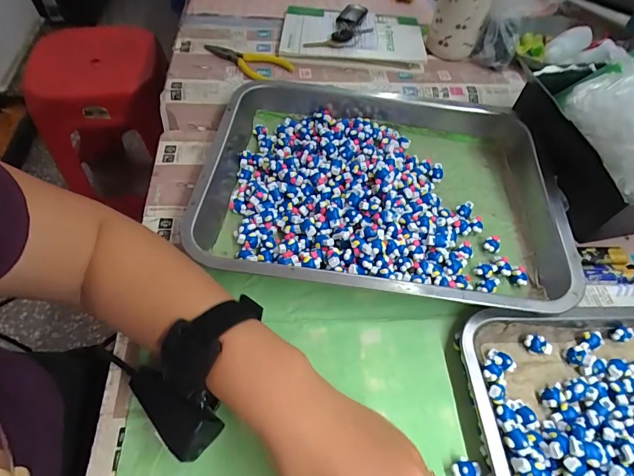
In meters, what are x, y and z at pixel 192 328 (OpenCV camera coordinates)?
(-0.078, 0.057, 0.239)

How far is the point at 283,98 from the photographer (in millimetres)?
477

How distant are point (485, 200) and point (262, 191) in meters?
0.244

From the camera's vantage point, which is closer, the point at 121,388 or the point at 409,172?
the point at 121,388

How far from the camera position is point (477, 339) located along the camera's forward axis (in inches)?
12.81

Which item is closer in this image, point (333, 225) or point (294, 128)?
point (333, 225)

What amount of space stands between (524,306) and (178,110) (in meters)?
0.439

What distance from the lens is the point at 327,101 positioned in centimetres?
47.2

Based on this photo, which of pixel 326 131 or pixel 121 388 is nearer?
pixel 121 388

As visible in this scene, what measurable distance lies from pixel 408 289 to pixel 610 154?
0.233 metres

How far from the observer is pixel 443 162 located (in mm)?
449

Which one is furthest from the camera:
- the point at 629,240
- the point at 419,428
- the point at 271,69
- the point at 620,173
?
the point at 271,69

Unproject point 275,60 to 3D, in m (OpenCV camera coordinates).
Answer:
(-0.059, -0.252, 0.539)

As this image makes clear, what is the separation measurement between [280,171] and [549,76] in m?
0.326

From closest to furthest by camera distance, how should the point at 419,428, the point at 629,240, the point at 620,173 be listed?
the point at 419,428 < the point at 620,173 < the point at 629,240

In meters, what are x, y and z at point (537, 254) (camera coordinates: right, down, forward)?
(0.215, 0.016, 0.371)

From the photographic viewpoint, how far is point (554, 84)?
1.443ft

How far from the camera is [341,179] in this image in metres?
0.397

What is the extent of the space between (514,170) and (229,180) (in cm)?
32.0

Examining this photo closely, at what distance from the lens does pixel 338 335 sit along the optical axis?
326 millimetres

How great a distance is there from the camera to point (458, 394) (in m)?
0.306

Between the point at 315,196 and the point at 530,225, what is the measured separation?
0.223 meters

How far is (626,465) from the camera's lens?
0.267 meters
